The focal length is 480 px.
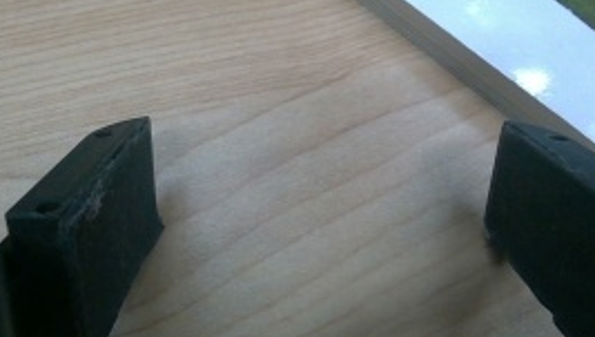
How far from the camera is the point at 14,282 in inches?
2.40

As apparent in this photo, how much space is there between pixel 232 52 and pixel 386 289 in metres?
0.066

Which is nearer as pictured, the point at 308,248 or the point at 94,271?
the point at 94,271

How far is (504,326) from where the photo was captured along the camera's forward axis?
0.312 ft

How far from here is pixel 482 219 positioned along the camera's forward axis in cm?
10.4

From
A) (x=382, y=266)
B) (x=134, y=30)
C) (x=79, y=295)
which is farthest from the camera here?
(x=134, y=30)

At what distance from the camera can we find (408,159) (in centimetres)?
10.9

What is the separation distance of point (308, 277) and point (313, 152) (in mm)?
28

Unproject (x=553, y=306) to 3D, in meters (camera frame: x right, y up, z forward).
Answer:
(0.039, -0.021, 0.077)

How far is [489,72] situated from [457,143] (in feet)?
0.057

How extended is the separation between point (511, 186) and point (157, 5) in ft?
0.316

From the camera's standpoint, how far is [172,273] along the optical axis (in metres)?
0.097

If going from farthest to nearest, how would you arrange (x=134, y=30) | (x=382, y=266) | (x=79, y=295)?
(x=134, y=30) > (x=382, y=266) > (x=79, y=295)

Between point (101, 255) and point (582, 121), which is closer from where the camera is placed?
point (101, 255)

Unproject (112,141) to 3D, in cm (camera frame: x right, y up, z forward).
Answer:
(-3.0, 0.4, 7.6)

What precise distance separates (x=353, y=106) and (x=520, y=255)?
0.048 m

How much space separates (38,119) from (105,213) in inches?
2.19

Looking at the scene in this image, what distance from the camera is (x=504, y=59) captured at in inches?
4.25

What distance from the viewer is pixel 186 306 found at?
0.308 feet

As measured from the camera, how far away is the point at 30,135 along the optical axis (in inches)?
4.23

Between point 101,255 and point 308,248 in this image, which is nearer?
point 101,255

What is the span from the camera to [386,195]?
0.105 m

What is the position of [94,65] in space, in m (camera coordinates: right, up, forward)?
(-0.050, 0.025, 0.116)
